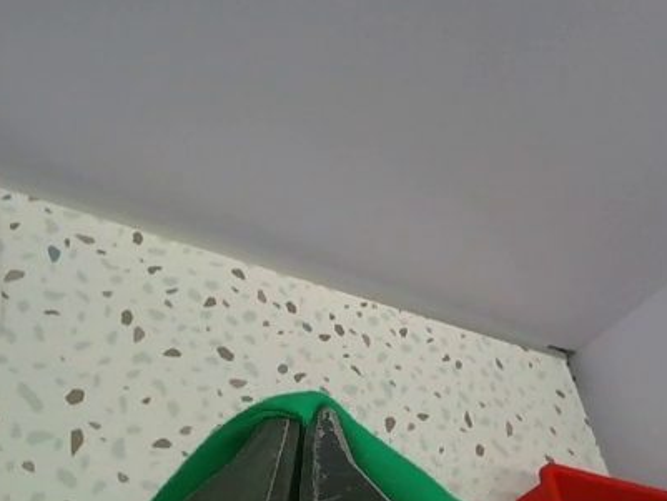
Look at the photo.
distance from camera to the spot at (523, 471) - 83 centimetres
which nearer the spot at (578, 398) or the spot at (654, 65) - the spot at (654, 65)
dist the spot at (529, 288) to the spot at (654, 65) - 37 centimetres
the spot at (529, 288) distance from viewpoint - 99 centimetres
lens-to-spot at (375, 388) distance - 80 centimetres
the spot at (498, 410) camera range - 89 centimetres
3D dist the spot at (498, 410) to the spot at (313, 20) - 56 centimetres
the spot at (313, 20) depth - 66 centimetres
